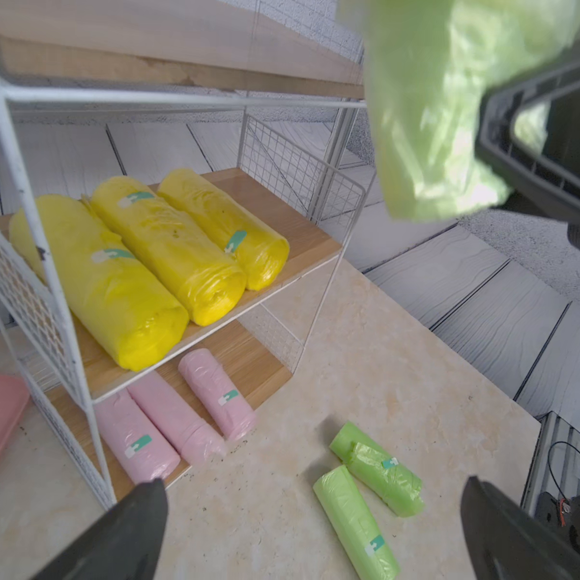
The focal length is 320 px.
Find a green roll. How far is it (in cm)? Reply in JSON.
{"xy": [369, 552], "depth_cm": 37.4}
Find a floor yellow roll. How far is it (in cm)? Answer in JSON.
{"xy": [201, 274], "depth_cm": 23.3}
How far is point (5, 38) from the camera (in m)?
0.089
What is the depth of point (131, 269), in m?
0.212
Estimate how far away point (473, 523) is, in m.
0.086
